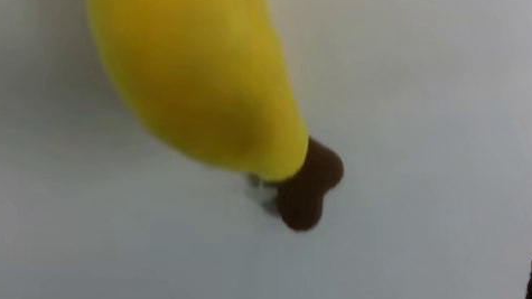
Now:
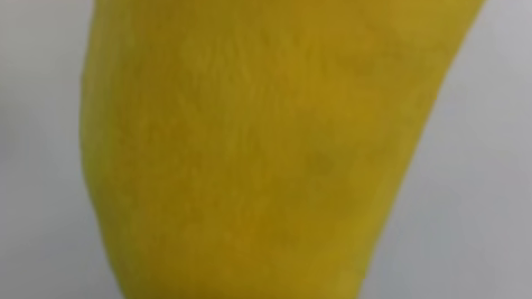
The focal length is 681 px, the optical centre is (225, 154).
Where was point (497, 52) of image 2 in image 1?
out of view
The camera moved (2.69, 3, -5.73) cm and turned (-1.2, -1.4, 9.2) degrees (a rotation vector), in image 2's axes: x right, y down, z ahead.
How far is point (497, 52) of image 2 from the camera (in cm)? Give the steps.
In image 1: out of view, so can't triangulate
Estimated depth: about 28.0 cm
